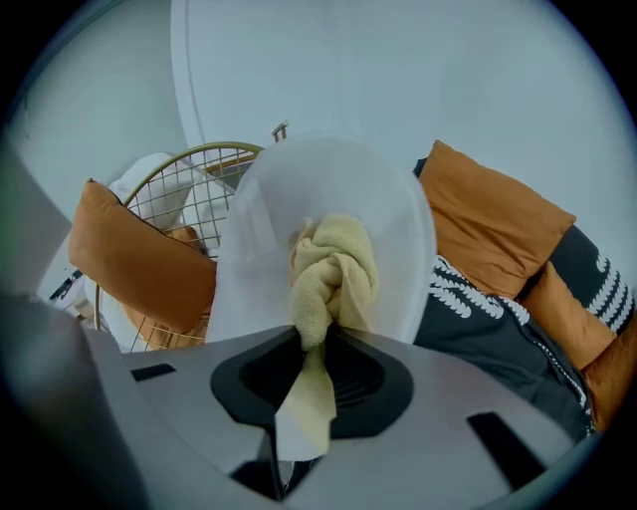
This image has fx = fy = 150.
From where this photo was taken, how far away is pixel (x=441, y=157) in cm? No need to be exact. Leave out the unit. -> 38
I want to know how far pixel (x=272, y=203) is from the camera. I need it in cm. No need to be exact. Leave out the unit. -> 18
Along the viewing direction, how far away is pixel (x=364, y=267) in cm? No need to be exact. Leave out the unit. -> 11
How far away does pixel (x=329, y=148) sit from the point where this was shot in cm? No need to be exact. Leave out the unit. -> 13
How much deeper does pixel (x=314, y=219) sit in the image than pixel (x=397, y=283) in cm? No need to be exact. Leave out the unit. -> 3
